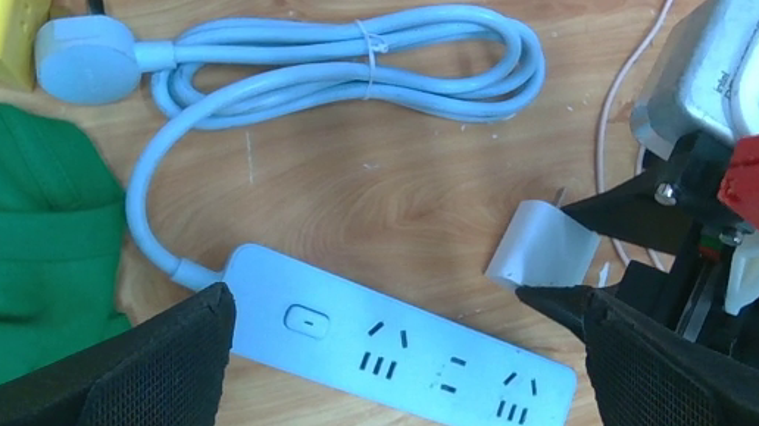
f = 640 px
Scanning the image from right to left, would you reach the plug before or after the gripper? before
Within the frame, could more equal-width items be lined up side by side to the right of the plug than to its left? no
